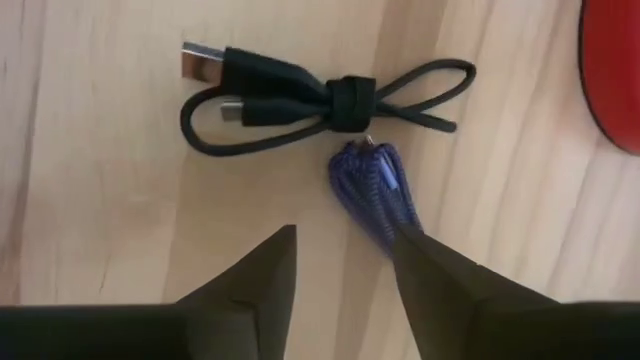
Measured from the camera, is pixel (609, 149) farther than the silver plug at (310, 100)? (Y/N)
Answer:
Y
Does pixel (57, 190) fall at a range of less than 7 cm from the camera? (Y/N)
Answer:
N
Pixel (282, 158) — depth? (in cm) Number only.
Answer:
13.0
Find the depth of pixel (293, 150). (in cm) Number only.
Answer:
13.1
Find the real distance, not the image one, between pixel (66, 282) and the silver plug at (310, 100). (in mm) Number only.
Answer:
108
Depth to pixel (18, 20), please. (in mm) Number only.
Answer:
98
